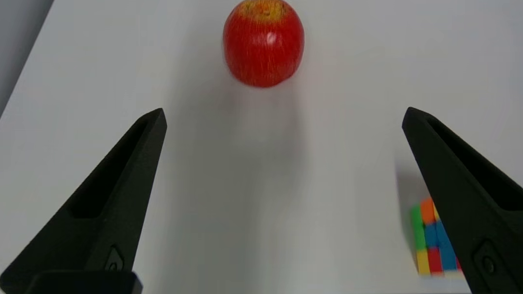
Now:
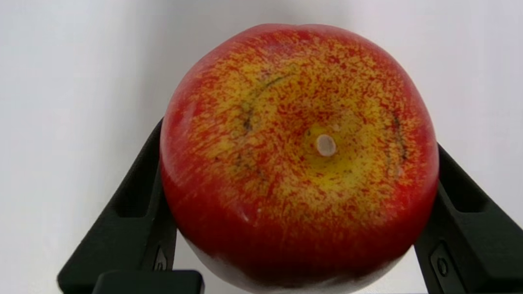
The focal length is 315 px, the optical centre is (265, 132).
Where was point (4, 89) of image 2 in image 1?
[131, 31]
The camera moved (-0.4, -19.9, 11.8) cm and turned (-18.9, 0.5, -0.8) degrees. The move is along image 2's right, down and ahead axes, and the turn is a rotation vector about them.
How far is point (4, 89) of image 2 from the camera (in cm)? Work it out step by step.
Match in image 1: (131, 31)
Lens distortion: small
Without the rotation = (131, 31) rotated by (18.9, -0.5, 0.8) degrees = (105, -106)
Parallax in y = -106 − 89 = -195 px
Pixels from centre = -106 − 132 = -238 px
Depth = (focal length × move down − pixels from centre × move ahead) ÷ parallax = (315 × (-19.9) − (-238) × 11.8) ÷ (-195) = (-6268.5 − (-2808.4)) ÷ (-195) = -3460.1 ÷ (-195) = 17.7 cm
